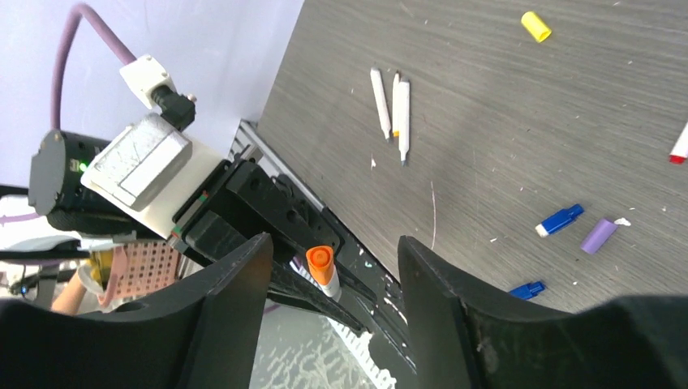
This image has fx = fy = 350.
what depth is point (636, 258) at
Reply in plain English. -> It's about 273 mm away.
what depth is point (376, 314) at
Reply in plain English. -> It's about 457 mm away.
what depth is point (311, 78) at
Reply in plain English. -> It's about 594 mm away.
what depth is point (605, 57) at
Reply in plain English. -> It's about 296 mm away.
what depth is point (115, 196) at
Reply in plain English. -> It's about 159 mm away.
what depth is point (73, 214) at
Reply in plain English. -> It's about 222 mm away.
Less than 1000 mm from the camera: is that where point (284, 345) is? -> Yes
